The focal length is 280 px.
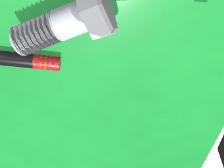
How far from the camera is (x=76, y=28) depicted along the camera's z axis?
0.530 ft

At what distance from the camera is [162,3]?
0.179 m

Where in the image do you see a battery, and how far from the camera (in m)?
(28, 61), 0.195 m

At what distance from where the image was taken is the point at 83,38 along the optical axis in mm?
195

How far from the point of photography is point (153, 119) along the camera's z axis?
24.7cm

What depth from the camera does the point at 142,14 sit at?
7.21 inches

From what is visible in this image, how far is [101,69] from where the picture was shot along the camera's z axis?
0.211 metres

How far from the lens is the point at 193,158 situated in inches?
11.18

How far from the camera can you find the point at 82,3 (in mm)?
150

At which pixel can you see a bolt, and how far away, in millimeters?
(67, 21), 159 millimeters
